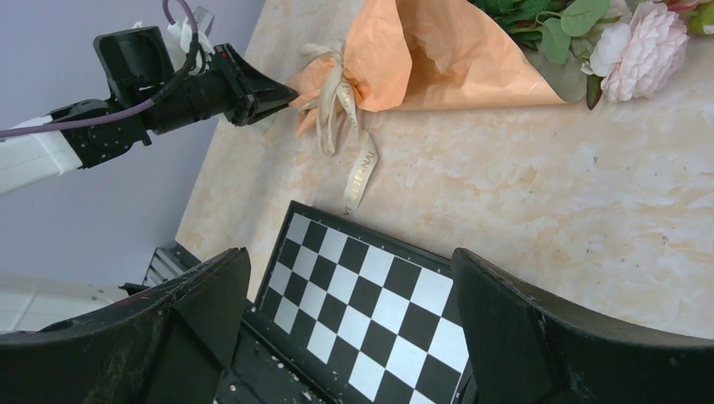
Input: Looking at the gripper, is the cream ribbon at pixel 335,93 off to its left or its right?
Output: left
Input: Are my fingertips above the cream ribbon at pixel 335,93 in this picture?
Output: no
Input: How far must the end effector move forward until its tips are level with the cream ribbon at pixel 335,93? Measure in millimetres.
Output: 354 mm
